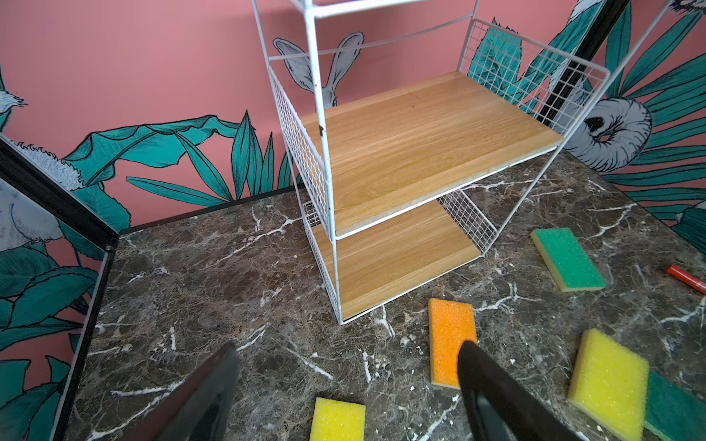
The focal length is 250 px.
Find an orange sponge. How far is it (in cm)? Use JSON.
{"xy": [452, 323], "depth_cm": 39.6}
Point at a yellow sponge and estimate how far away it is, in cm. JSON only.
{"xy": [339, 418], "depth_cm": 32.9}
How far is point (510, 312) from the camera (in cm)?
42.4
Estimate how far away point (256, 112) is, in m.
0.495
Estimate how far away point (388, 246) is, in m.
0.492
